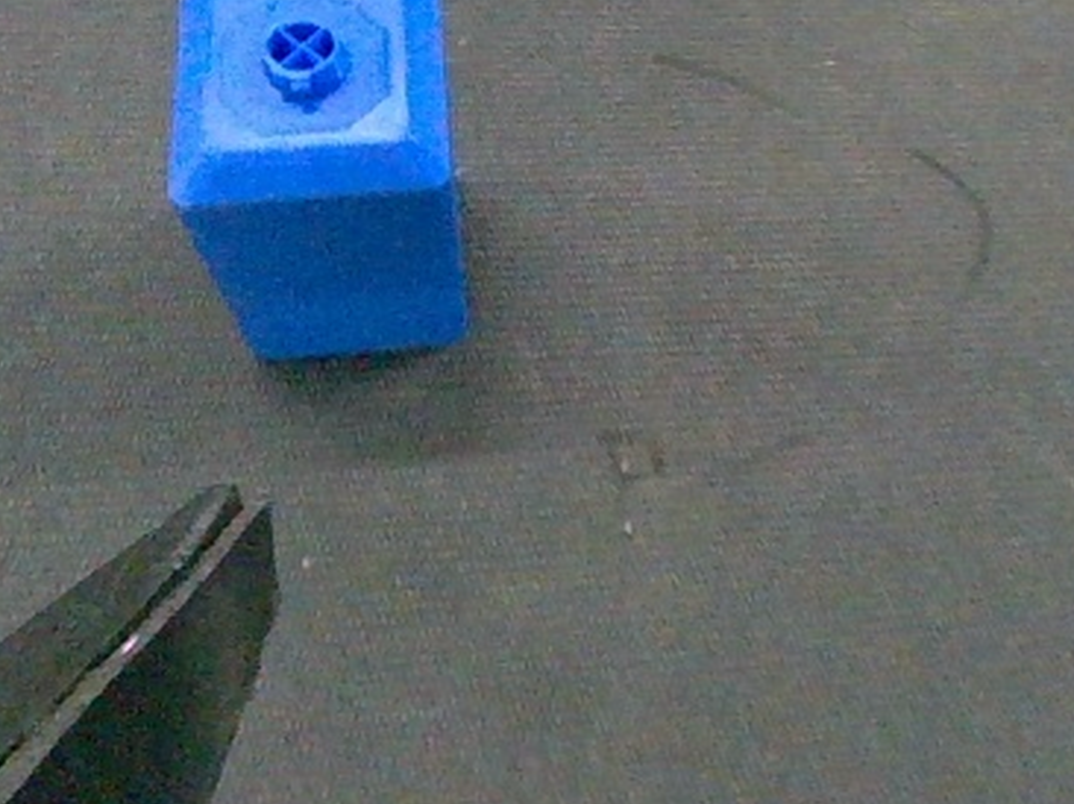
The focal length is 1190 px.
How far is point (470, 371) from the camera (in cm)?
25.3
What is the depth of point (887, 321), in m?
0.27
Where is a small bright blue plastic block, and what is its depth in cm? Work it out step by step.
Location: (312, 189)
Opposite edges: (167, 179), (451, 154)
Apparent size = √((451 − 167)² + (179 − 154)²) = 285 px
True size ≈ 4.6 cm
Distance = focal length × true size ÷ apparent size = 1190 × 4.6 ÷ 285 = 19.2 cm
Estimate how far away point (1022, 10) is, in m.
0.32
